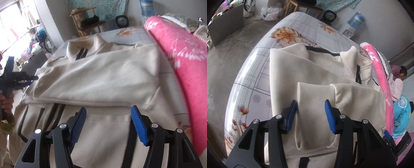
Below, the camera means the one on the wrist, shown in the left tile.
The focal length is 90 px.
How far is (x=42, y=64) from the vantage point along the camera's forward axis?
1.287 meters

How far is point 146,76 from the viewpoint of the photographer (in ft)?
0.548

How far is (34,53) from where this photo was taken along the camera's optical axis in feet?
3.749

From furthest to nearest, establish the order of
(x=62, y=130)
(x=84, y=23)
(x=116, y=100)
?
(x=84, y=23) > (x=116, y=100) > (x=62, y=130)

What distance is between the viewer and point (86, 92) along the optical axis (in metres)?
0.193

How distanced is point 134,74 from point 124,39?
0.253 metres

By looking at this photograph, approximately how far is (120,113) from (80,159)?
11.3 cm

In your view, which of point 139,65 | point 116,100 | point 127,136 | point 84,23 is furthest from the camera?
point 84,23

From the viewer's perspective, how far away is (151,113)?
0.113 m

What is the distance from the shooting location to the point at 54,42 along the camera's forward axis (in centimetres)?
157.3

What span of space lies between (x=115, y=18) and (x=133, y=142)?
6.019 feet

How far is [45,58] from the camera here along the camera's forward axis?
4.218 ft

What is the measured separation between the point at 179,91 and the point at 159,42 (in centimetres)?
26.1

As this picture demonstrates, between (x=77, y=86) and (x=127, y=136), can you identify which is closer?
(x=127, y=136)

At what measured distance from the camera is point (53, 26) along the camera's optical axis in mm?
1279

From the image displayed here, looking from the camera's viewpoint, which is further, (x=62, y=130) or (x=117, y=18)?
(x=117, y=18)

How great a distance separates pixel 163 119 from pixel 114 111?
8.8cm

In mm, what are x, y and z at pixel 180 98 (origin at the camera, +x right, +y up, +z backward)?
(140, -25, -122)

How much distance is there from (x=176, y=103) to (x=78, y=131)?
15.6 centimetres

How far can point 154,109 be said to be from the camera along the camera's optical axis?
0.113m

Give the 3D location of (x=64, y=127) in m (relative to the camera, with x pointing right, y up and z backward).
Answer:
(-0.036, -0.039, -0.071)

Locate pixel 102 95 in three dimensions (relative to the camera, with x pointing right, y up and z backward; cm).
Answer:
(-0.3, -2.1, -16.9)

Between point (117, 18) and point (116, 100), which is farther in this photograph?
point (117, 18)
